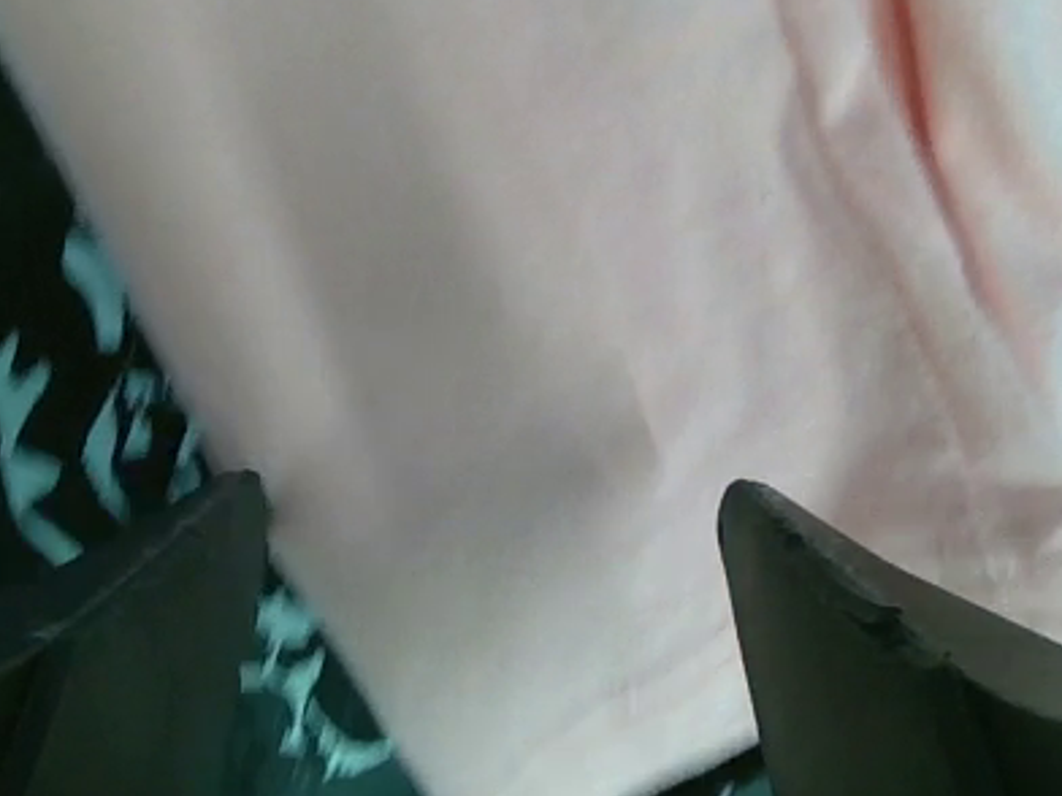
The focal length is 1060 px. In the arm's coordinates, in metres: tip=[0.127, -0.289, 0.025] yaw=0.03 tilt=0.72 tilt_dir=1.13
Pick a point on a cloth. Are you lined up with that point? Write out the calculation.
Cloth: at (586, 123)
Going straight down, the gripper lands at: (449, 477)
Gap right in the image ≈ 0.021 m
Gap up in the image ≈ 0.054 m
Image right, in the arm's axes = (cos(yaw), sin(yaw)) = (cos(0.03), sin(0.03)) = (1.000, 0.030)
Image up, in the arm's axes = (-sin(yaw), cos(yaw)) = (-0.030, 1.000)
Move = gap right · image right + gap up · image up = 0.021 · (1.000, 0.030) + 0.054 · (-0.030, 1.000) = (0.019, 0.055) m
Target = tip + move = (0.127, -0.289) + (0.019, 0.055) = (0.146, -0.234) m
Distance to move = √(0.019² + 0.055²) = 0.058 m
Lined up (within 0.02 m)? 0.058 ≥ 0.02, so no
